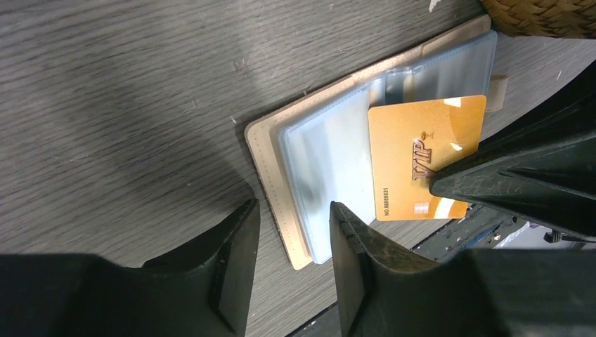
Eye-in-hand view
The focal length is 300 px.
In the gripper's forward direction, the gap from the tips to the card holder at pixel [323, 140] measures 2.3 cm.
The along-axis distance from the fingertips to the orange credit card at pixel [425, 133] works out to 3.4 cm.
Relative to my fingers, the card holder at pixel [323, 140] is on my right.
